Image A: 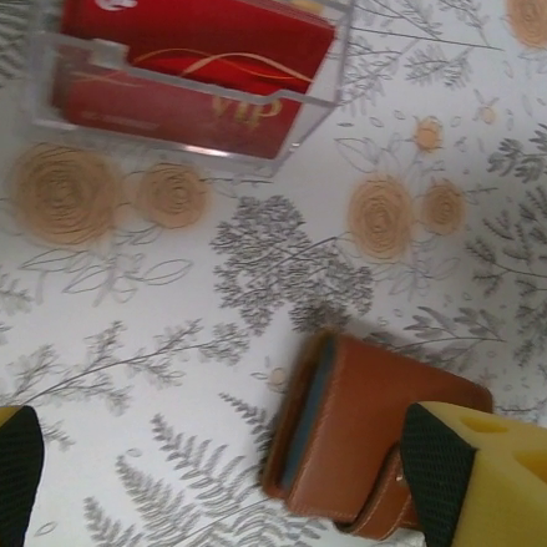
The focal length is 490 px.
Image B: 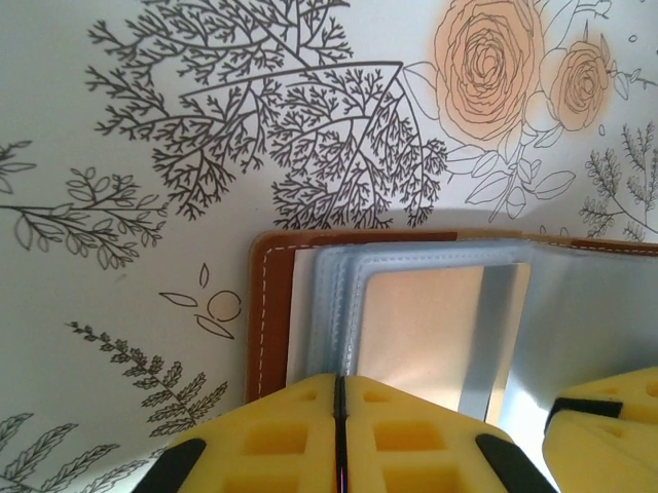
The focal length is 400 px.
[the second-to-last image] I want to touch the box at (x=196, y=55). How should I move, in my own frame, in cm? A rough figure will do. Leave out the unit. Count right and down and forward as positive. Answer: [-1, -6, +10]
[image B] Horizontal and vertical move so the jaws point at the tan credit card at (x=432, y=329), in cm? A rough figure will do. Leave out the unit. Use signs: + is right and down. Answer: [+2, -1]
